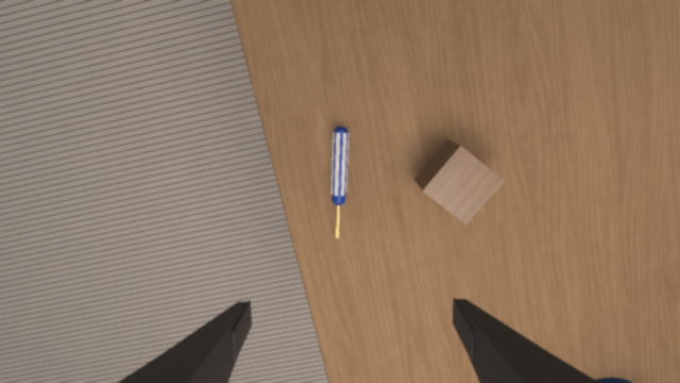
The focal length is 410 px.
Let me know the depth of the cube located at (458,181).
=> About 315 mm
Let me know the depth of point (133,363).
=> About 1178 mm
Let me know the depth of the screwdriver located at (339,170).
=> About 349 mm
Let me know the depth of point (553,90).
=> About 341 mm
